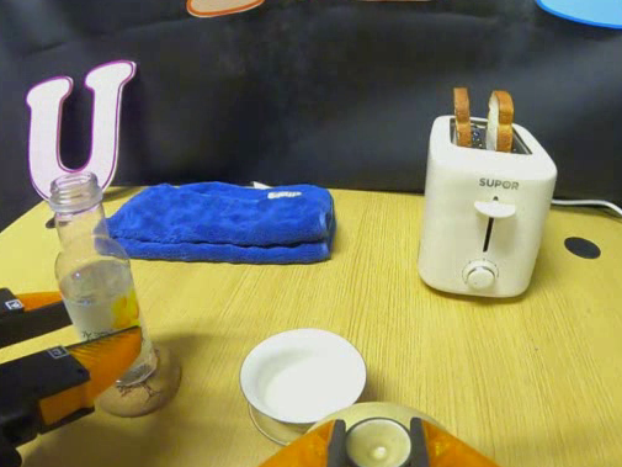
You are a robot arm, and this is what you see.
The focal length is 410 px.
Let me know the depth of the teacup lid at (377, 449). 0.120 m.
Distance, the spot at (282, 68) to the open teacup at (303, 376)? 0.505 m.
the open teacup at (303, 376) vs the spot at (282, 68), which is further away The spot at (282, 68).
